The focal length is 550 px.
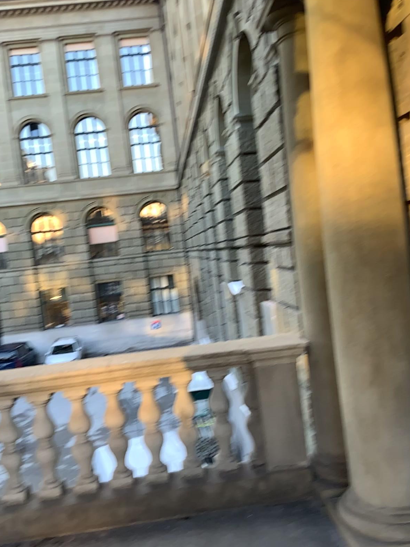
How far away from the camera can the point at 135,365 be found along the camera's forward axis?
344 centimetres

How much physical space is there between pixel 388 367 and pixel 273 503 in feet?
4.07

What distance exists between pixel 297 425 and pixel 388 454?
81cm

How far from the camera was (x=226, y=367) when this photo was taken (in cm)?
351

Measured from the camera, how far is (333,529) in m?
3.06

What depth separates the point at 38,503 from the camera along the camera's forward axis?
3468 mm

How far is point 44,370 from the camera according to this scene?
11.4 ft

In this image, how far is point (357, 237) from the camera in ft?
9.07

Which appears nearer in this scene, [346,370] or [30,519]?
[346,370]

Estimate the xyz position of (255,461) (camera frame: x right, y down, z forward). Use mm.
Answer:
(320, 1197, 3541)

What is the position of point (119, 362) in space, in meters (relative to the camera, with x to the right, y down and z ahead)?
(-0.54, 0.56, 3.48)

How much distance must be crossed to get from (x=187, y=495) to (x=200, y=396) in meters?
0.61

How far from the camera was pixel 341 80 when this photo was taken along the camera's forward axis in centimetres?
276

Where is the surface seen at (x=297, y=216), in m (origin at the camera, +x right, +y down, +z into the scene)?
(0.59, -0.36, 3.53)

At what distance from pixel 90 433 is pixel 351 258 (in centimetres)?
196

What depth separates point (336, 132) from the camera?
2.79 m

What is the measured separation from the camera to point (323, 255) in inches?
123

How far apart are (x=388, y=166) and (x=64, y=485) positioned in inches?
106

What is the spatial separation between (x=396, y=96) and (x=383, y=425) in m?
1.87
